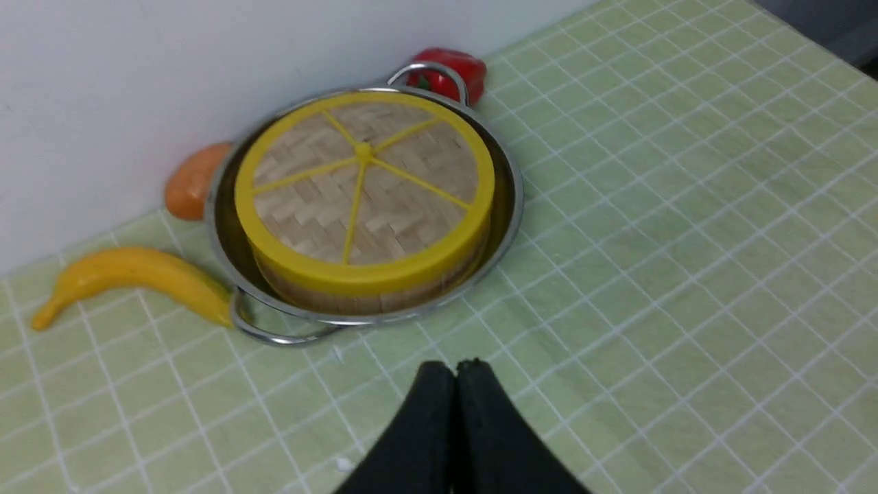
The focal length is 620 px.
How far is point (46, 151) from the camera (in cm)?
50.5
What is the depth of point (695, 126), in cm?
67.7
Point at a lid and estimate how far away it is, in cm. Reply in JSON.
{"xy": [364, 186], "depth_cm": 47.3}
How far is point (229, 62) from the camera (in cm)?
54.7
